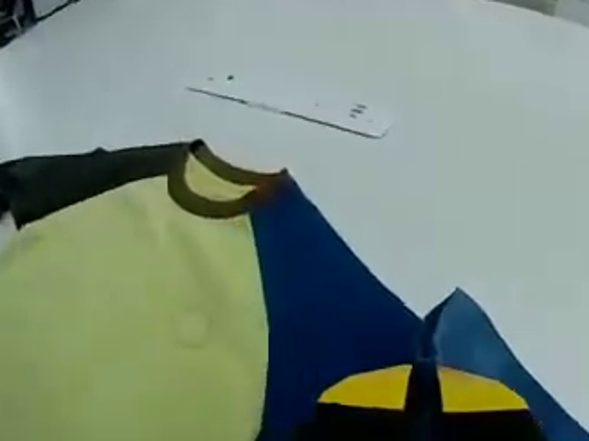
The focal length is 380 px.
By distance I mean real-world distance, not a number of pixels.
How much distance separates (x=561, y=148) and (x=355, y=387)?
362mm

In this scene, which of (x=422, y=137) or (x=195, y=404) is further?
(x=422, y=137)

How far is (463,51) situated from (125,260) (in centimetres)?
52.0

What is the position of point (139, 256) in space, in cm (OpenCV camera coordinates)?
(-13.2, 3.1, 30.0)

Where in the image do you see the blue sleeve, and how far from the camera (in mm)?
(362, 323), 232 mm

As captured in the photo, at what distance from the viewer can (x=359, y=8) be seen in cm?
65.6

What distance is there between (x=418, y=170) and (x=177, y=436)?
0.951 feet

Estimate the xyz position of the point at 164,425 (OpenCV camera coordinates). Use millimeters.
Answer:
(-92, 127, 208)

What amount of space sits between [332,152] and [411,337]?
205 mm

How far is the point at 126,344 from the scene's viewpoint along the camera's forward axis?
0.25 m

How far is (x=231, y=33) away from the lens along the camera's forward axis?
62.7 cm

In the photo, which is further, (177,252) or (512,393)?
(177,252)

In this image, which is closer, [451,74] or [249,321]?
[249,321]

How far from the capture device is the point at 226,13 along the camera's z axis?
727 millimetres

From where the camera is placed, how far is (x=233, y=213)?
1.027 ft

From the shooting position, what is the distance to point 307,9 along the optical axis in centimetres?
67.7

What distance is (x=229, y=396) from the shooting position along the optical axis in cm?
21.2

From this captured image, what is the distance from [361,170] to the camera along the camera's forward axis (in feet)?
1.11
